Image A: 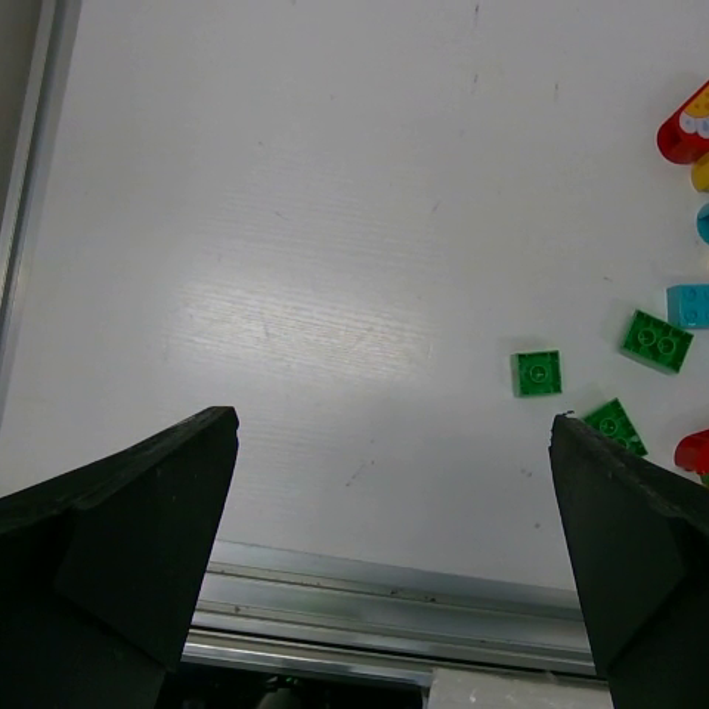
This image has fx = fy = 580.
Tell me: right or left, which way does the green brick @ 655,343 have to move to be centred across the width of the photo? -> left
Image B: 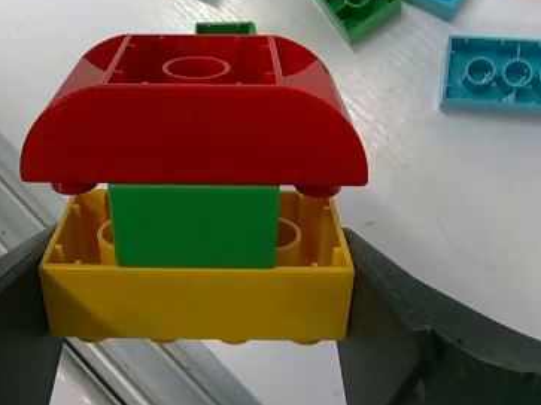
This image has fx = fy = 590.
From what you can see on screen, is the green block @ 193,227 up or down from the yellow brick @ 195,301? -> up
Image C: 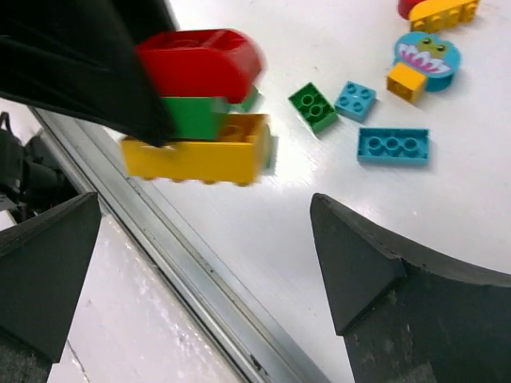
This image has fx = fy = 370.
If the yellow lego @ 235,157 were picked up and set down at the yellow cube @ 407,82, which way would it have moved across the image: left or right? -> right
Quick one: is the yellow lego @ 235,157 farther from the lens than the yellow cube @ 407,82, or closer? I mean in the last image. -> closer
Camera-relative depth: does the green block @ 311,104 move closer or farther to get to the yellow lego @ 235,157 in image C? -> closer
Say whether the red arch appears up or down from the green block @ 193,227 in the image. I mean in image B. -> up
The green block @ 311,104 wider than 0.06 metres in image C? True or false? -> false
